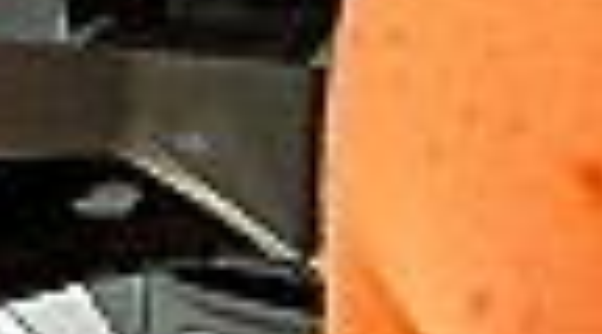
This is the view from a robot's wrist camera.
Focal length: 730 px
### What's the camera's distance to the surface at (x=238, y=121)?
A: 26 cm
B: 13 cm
A

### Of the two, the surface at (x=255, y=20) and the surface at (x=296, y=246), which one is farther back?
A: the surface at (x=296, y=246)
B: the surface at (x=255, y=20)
B

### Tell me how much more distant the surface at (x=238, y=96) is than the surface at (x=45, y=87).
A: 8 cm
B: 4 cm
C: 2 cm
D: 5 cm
B

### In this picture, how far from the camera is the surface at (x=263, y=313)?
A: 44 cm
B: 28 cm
A

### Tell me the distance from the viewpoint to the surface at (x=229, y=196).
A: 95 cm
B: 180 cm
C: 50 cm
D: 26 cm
D

